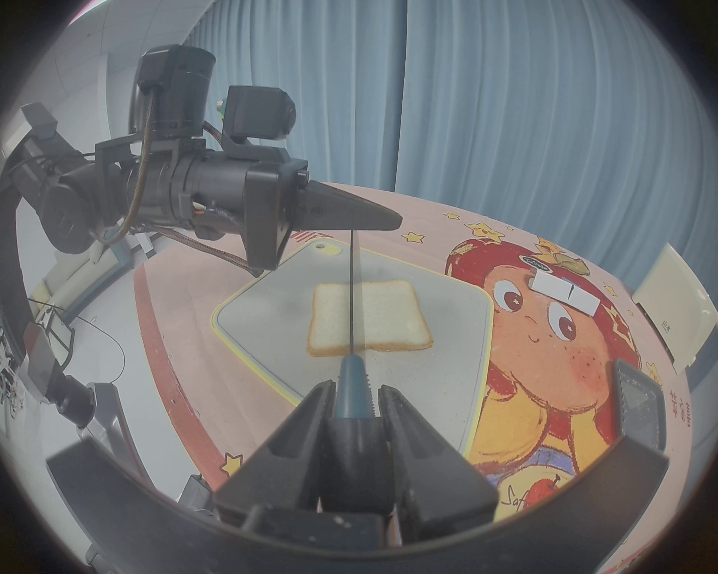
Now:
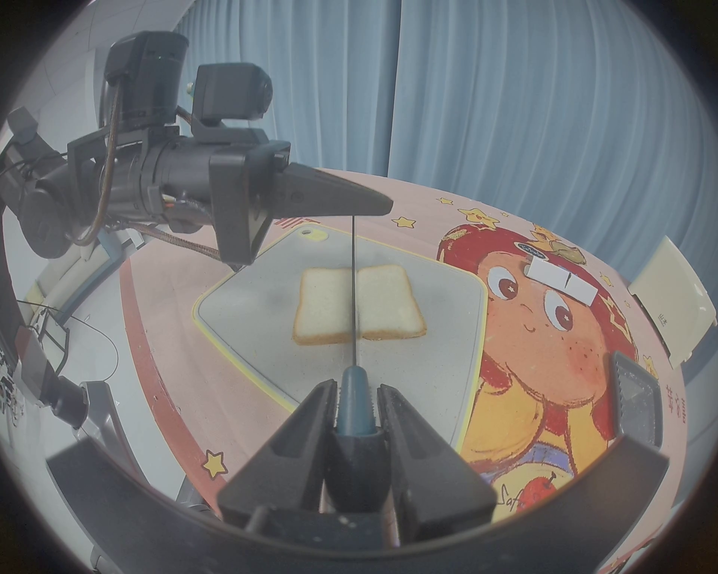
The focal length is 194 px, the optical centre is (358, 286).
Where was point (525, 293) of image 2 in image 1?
[530, 305]
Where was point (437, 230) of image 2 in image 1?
[445, 244]
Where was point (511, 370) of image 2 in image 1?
[516, 379]
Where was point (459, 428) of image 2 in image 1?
[467, 432]
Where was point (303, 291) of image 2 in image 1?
[321, 303]
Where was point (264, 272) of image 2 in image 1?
[281, 284]
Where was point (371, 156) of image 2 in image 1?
[378, 171]
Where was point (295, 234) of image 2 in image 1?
[310, 248]
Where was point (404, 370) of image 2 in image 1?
[416, 378]
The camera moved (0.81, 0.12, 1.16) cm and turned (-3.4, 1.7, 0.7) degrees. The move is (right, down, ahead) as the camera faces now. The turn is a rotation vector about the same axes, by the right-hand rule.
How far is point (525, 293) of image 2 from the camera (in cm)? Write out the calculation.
Match in image 1: (530, 305)
Lens distortion: too large to triangulate
Depth ≈ 18.7 cm
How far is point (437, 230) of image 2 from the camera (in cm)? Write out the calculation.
Match in image 1: (445, 244)
Lens distortion: small
Corrected for the turn = (445, 244) rotated by (3.4, -1.7, -0.7) degrees = (439, 231)
Shift in x = 439 - 437 = 2 px, too small to triangulate
Depth ≈ 27.9 cm
